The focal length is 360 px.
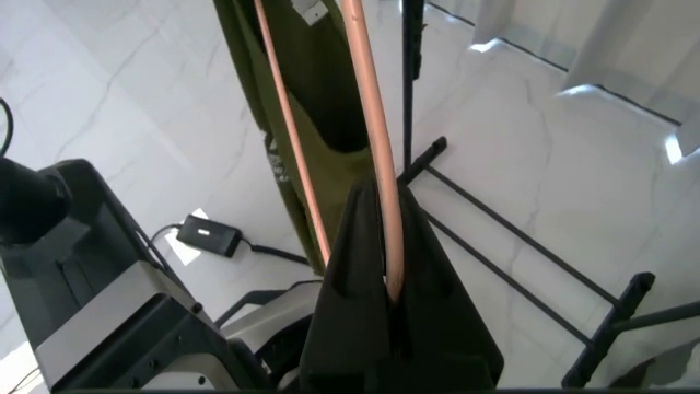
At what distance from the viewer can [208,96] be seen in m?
1.561

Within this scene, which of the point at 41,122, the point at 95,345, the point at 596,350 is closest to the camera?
the point at 95,345

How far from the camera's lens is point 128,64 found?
1.735 metres

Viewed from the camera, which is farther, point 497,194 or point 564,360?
point 497,194

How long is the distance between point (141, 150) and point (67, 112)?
53.0cm

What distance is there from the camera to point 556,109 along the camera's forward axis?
1.296 metres

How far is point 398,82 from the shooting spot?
1461 mm

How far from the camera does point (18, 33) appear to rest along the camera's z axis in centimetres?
201.2

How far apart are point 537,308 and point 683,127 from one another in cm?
78.5

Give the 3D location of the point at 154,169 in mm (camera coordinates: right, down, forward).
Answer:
(-764, -119, 1421)

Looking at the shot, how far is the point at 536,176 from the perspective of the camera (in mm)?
1189

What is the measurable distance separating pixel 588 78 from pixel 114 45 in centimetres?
217.2

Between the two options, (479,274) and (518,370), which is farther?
(479,274)

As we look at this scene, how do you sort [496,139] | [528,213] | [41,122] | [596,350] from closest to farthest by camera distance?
1. [596,350]
2. [528,213]
3. [496,139]
4. [41,122]

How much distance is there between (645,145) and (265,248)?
52.10 inches

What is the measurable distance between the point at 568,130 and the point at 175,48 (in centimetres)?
176.1

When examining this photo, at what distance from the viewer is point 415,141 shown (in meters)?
1.319

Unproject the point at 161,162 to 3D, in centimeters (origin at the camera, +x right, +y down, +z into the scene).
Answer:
(-74.3, -14.7, 143.1)

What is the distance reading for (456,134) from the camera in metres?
1.312

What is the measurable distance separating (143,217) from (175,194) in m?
0.140

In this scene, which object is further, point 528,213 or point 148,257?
point 528,213

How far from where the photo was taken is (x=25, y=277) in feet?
1.345

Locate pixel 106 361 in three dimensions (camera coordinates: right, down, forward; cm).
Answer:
(-24.3, 16.5, 35.9)
